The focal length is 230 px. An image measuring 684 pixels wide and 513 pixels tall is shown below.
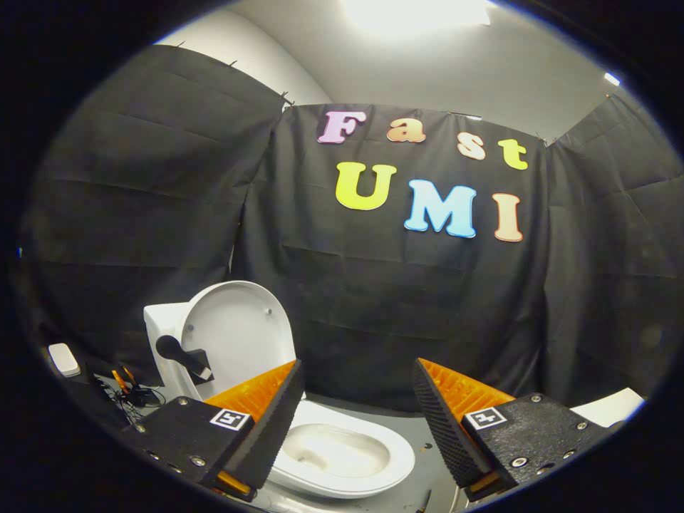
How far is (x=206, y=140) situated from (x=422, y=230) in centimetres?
129.5

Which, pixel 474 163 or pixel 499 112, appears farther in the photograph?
pixel 499 112

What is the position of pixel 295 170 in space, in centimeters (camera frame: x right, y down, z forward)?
(-28.5, -58.3, 128.5)

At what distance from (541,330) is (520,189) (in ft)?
2.86

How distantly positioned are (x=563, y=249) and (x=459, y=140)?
0.94 m

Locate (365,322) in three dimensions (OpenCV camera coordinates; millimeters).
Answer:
(103, 348, 1032)

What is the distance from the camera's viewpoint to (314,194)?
1.23 m

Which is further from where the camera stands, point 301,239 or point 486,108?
point 486,108

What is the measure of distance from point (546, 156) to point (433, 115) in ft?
2.72

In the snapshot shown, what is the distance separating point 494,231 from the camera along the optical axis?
97.0 centimetres

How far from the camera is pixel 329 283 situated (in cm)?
111.9

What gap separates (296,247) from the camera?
3.918 ft

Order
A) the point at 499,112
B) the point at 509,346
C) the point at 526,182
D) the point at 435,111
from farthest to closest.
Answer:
1. the point at 499,112
2. the point at 435,111
3. the point at 526,182
4. the point at 509,346

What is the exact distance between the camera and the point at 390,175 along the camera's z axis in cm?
118.2

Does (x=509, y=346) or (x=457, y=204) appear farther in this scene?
(x=457, y=204)

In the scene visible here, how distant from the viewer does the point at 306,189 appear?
4.076ft

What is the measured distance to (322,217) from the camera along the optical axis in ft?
3.94

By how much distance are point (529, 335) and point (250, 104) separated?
2.22 metres

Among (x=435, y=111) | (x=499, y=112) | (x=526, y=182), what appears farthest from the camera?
(x=499, y=112)

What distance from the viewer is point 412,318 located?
0.98 metres

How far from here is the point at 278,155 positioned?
129.3 centimetres

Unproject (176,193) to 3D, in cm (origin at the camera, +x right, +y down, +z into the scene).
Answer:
(-84.3, -36.9, 91.9)

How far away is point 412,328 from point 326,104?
1.82m
